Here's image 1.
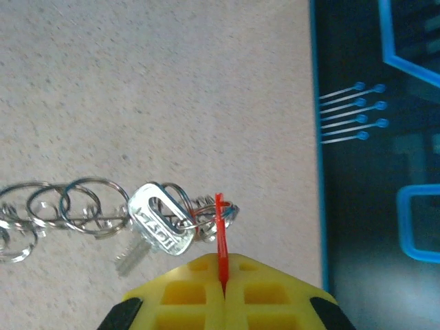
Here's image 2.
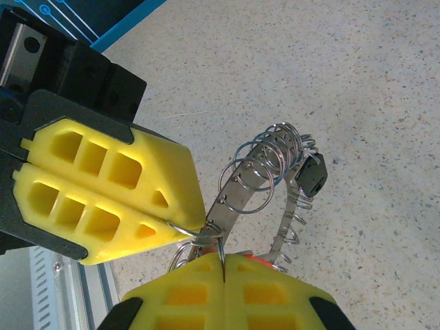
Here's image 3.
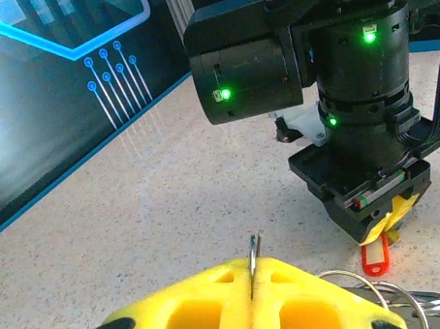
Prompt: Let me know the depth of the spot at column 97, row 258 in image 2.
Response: The spot at column 97, row 258 in image 2 sits about 3.6 inches away.

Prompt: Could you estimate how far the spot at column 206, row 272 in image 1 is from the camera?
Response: Roughly 3.0 inches from the viewpoint.

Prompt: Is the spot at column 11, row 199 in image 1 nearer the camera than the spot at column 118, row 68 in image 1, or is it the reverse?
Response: The closer one is the spot at column 11, row 199 in image 1.

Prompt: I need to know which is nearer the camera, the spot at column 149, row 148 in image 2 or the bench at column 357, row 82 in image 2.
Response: That's the spot at column 149, row 148 in image 2.

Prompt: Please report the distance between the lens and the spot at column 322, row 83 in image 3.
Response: That's 8.9 inches.

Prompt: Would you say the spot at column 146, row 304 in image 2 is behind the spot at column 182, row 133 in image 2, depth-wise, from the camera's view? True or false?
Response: False.

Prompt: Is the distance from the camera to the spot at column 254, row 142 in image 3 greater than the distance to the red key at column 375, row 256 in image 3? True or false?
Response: True.

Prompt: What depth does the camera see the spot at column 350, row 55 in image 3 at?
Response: About 7.7 inches from the camera.

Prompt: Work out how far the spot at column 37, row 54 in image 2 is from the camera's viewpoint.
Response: I'd estimate 4.4 inches.

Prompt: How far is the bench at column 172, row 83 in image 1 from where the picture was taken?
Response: 15.3 inches or so.

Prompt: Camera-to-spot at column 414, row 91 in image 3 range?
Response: Estimated at 19.0 inches.

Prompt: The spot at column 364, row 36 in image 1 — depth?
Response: It's 22.9 inches away.

